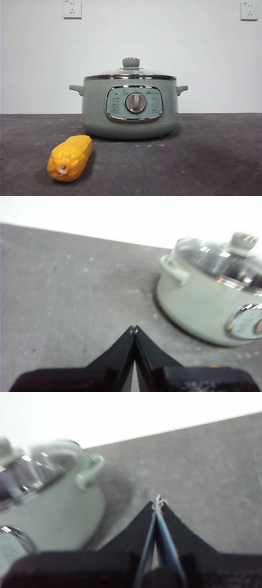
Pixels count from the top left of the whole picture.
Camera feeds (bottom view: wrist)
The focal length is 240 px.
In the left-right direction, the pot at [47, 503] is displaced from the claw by 14.9 centimeters to the left.
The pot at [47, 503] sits 32.4 centimeters from the camera.
